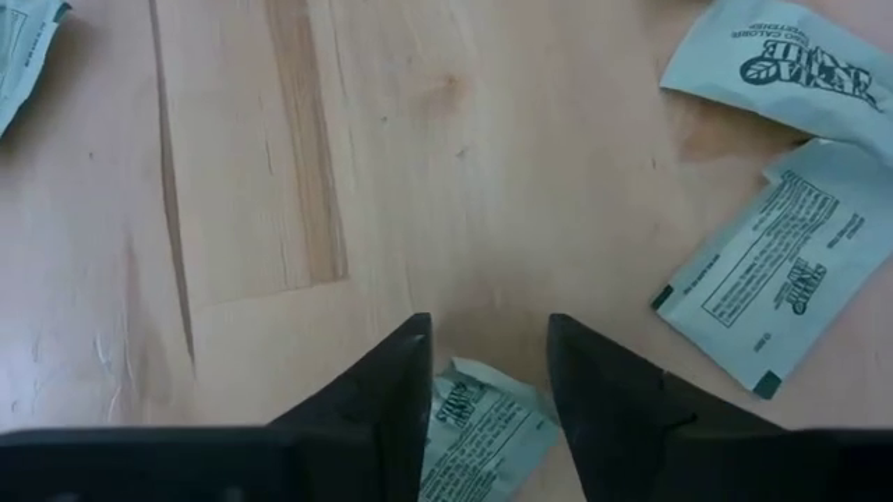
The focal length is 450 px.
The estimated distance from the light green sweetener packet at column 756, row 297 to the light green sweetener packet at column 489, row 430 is 70 millimetres.
